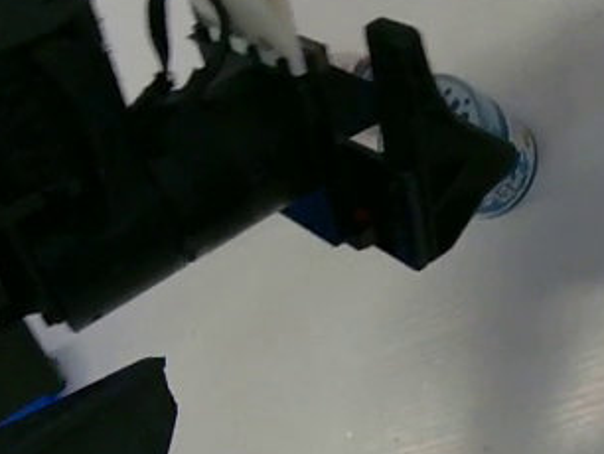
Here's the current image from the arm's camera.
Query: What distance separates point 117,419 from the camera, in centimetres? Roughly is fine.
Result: 13 cm
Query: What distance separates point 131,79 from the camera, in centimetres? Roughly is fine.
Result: 66 cm
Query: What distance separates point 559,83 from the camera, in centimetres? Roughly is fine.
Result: 43 cm
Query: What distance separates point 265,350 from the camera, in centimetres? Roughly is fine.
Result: 53 cm
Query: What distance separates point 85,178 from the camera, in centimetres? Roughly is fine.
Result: 25 cm
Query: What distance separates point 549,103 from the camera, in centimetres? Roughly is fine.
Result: 43 cm
